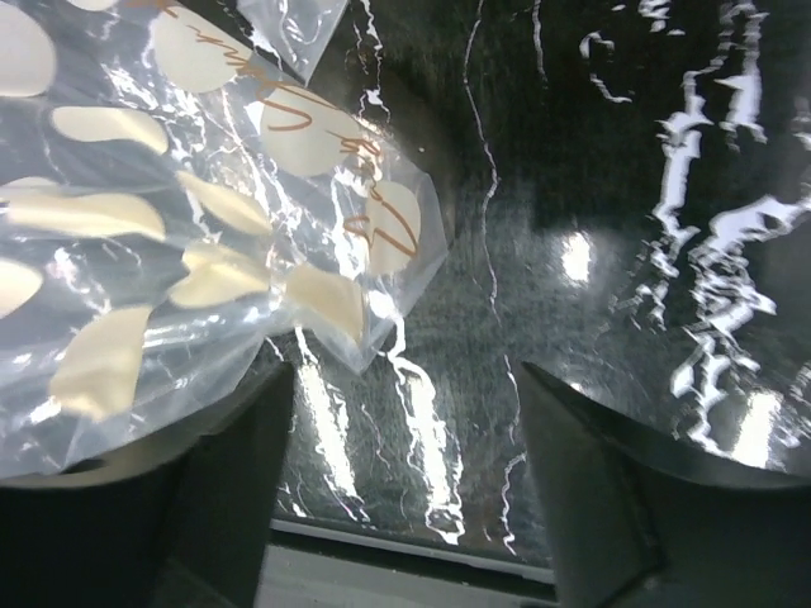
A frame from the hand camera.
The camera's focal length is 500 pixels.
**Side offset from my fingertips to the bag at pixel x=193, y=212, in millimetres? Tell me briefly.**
Measured left/right from the fingertips, the bag at pixel x=193, y=212 sits 94 mm left.

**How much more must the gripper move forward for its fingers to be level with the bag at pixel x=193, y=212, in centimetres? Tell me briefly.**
The gripper's remaining advance to be level with the bag at pixel x=193, y=212 is 9.3 cm.

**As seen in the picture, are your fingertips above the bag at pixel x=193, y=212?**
No.

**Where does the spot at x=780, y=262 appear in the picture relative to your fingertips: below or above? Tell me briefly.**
The spot at x=780, y=262 appears above the fingertips in the picture.

